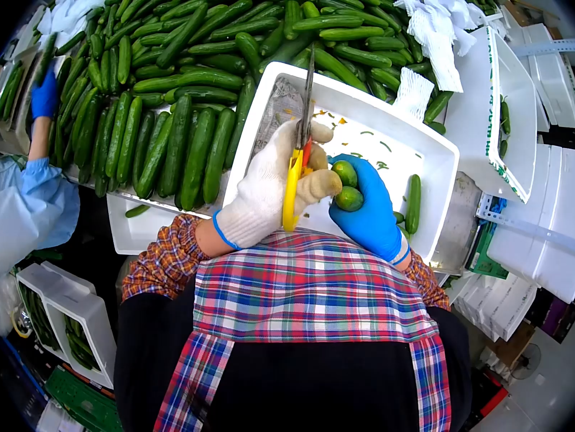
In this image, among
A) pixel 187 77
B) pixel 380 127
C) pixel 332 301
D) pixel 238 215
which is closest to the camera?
pixel 332 301

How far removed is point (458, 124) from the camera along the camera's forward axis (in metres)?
0.416

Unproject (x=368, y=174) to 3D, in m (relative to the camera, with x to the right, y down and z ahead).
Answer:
(0.100, -0.052, 0.259)

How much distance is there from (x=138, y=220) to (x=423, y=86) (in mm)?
1026

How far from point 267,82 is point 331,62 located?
140 millimetres

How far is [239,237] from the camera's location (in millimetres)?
228

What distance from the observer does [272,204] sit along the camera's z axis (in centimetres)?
21.1

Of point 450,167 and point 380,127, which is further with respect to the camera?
point 380,127

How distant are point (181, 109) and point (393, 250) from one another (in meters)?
0.402

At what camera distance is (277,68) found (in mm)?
289

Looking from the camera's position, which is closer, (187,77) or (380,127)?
(187,77)

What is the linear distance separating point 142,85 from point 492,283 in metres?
1.797

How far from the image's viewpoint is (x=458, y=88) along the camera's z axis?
1.142ft

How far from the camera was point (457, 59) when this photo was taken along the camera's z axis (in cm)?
34.7

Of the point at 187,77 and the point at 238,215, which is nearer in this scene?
the point at 238,215

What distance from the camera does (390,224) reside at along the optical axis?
0.276 metres

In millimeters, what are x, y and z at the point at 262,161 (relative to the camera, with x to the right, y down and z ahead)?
(-24, -53, 212)

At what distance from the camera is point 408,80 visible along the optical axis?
36.7cm

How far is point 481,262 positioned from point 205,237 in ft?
2.745

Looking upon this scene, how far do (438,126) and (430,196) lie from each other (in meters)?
0.199

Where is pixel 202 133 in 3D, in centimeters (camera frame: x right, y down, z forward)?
(-14.7, -14.2, 34.0)

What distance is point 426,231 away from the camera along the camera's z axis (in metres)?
0.409

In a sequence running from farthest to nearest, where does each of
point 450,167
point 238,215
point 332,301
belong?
point 450,167 > point 238,215 > point 332,301
